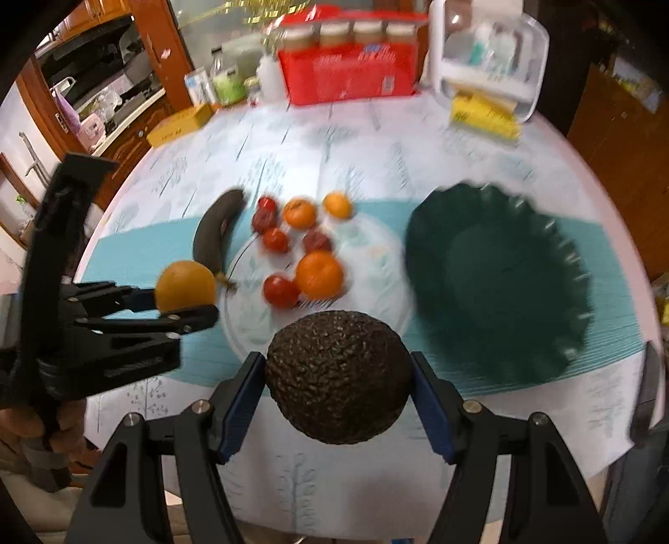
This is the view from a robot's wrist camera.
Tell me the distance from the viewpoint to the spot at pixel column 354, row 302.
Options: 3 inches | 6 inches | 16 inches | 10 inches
10 inches
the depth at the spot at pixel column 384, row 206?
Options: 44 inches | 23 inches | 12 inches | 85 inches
12 inches
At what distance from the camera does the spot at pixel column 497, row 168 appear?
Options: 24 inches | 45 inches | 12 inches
12 inches
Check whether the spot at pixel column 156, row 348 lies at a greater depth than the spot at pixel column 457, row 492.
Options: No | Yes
Yes
